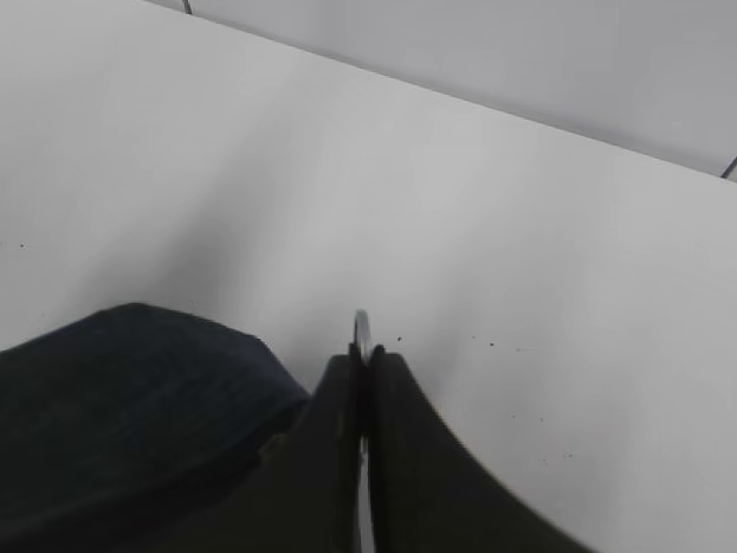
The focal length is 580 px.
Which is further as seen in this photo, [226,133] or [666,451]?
[226,133]

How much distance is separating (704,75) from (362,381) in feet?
1.121

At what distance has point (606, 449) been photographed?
289 mm

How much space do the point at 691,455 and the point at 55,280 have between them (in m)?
0.358

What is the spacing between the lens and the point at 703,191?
364 millimetres

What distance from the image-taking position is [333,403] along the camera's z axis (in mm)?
95

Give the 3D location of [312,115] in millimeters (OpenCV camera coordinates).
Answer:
(-39, -114, 407)

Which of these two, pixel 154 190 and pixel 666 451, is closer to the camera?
pixel 666 451

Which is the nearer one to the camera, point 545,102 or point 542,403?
point 542,403

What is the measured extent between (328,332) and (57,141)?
0.792ft

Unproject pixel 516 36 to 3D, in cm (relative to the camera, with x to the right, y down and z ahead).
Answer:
(9.6, -15.6, 37.4)

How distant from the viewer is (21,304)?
34.0cm

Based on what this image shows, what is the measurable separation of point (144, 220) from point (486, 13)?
25.4cm

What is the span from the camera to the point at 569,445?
0.951 feet

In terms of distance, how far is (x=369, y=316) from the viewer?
32.8cm

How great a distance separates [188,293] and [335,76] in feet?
0.648

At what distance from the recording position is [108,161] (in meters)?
0.391

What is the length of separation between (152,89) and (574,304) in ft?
1.077

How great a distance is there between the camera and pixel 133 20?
1.523ft

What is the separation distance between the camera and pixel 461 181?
373 millimetres

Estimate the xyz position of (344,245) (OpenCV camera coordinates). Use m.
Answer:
(-0.014, -0.019, 0.351)
